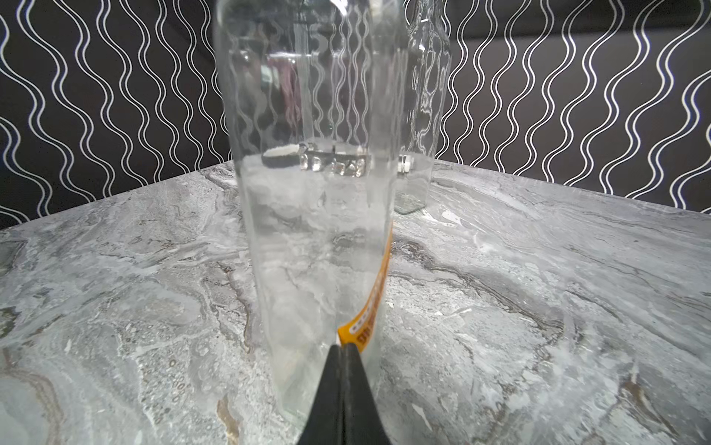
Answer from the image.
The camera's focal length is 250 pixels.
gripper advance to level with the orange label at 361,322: 16 millimetres
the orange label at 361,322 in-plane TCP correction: Right 7 millimetres / up 2 millimetres
